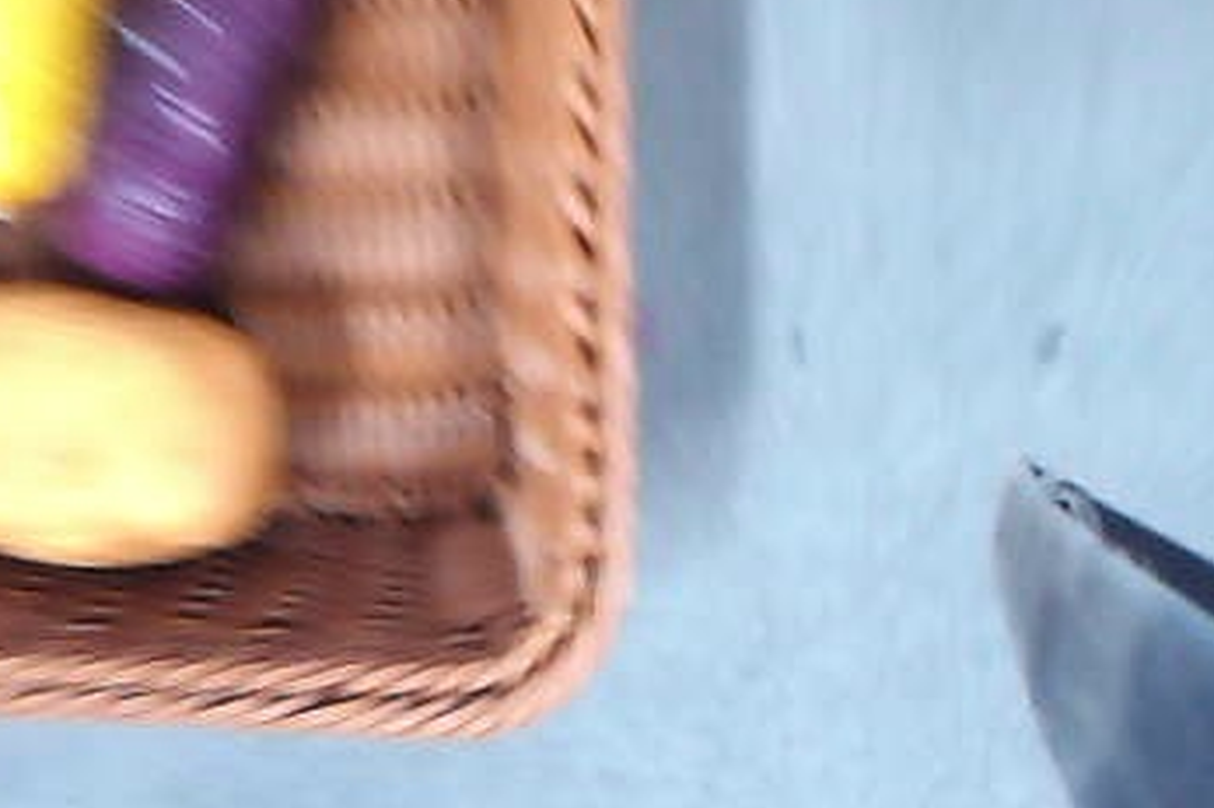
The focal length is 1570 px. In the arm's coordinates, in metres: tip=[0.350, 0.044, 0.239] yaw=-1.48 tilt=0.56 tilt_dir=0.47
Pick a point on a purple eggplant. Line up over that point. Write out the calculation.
Purple eggplant: at (215, 36)
Where the gripper would land: (706, 453)
Gap right in the picture ≈ -0.094 m
Gap up in the picture ≈ 0.083 m
Picture right, in the arm's axes = (cos(yaw), sin(yaw)) = (cos(-1.48), sin(-1.48)) = (0.091, -0.996)
Picture up, in the arm's axes = (-sin(yaw), cos(yaw)) = (0.996, 0.091)
Move = gap right × picture right + gap up × picture up = -0.094 × (0.091, -0.996) + 0.083 × (0.996, 0.091) = (0.074, 0.101) m
New position = tip + move = (0.350, 0.044) + (0.074, 0.101) = (0.424, 0.145) m
Length of the move = √(0.074² + 0.101²) = 0.125 m
Lined up already (within 0.02 m)? 0.125 ≥ 0.02, so no
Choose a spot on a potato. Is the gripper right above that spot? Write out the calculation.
Potato: at (75, 424)
Where the gripper would land: (706, 453)
Gap right in the picture ≈ -0.115 m
Gap up in the picture ≈ 0.004 m
Picture right, in the arm's axes = (cos(yaw), sin(yaw)) = (cos(-1.48), sin(-1.48)) = (0.091, -0.996)
Picture up, in the arm's axes = (-sin(yaw), cos(yaw)) = (0.996, 0.091)
Move = gap right × picture right + gap up × picture up = -0.115 × (0.091, -0.996) + 0.004 × (0.996, 0.091) = (-0.006, 0.115) m
New position = tip + move = (0.350, 0.044) + (-0.006, 0.115) = (0.344, 0.159) m
Length of the move = √((-0.006)² + 0.115²) = 0.115 m
Lined up (within 0.02 m)? 0.115 ≥ 0.02, so no
